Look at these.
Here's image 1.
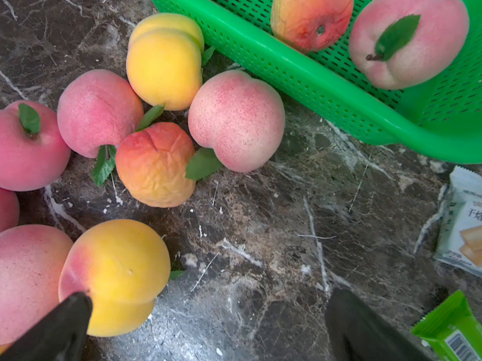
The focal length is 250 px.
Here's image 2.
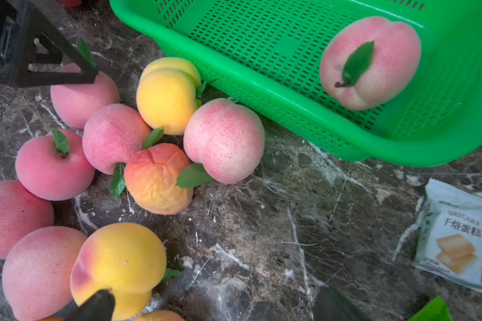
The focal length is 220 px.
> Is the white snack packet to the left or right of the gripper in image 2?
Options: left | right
right
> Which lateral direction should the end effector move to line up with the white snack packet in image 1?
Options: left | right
right
